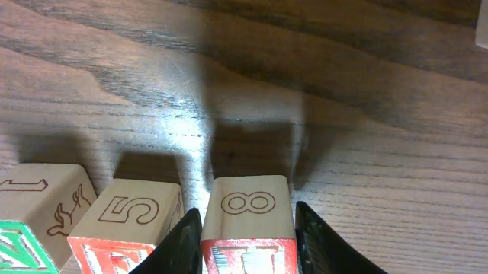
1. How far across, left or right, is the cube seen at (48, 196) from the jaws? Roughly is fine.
Left 7 cm
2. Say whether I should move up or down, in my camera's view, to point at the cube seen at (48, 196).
Up
